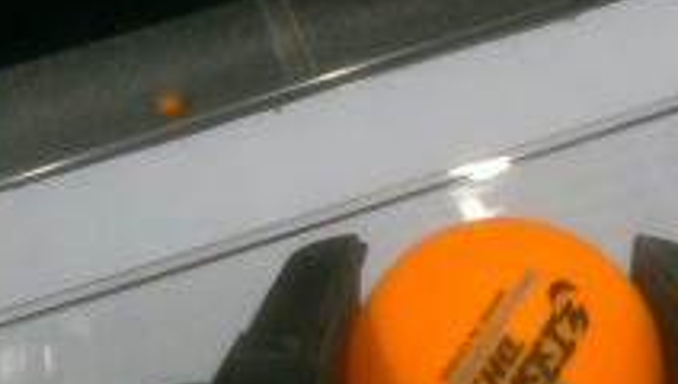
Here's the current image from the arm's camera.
Where along the depth axis is the spot at pixel <203, 88>, counting from the camera, in cm?
approx. 125.1 centimeters
Checking: how far is the spot at pixel <62, 244> from my camera right now, in cm?
approx. 25.3 centimeters
Find which of the spot at pixel <500, 84> and the spot at pixel <142, 91> lies farther from the camera.
the spot at pixel <142, 91>
Find the depth of the spot at pixel <167, 52>. (Unit: cm)
approx. 131.5 centimeters
Which is closest to the camera between the spot at pixel <46, 264> and the spot at pixel <436, 190>?
the spot at pixel <436, 190>
